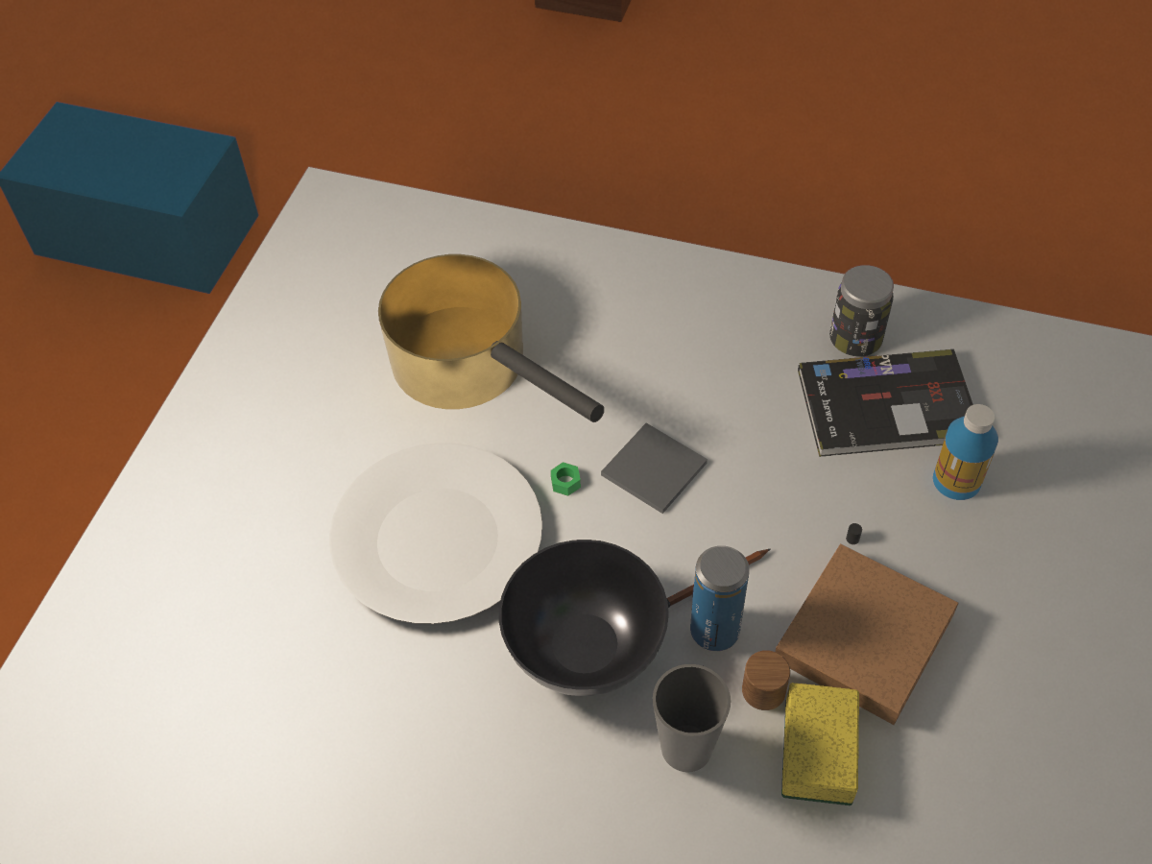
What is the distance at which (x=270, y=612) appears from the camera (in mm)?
1460

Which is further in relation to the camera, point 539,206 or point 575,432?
point 539,206

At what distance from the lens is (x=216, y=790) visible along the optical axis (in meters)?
1.342

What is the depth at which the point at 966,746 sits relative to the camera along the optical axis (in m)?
1.350

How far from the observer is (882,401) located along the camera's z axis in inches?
62.68

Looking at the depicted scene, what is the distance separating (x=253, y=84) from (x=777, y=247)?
1.362m

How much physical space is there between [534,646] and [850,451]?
443mm

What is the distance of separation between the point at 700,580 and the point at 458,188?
1.912m

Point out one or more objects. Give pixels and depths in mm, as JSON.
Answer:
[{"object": "tile", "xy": [654, 468], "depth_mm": 1551}, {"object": "nut", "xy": [562, 472], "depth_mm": 1552}]

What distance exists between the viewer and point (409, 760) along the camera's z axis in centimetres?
135.5

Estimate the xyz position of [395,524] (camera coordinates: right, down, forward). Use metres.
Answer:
(-0.205, 0.105, 1.519)

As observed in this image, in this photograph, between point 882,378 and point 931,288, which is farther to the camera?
point 931,288

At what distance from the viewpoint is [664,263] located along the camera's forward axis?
1.755m

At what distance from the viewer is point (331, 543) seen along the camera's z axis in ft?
4.863

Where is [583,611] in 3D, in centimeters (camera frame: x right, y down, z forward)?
(0.8, 19.3, 144.6)

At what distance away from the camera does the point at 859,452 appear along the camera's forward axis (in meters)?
1.566

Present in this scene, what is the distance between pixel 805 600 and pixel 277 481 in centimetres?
62.0
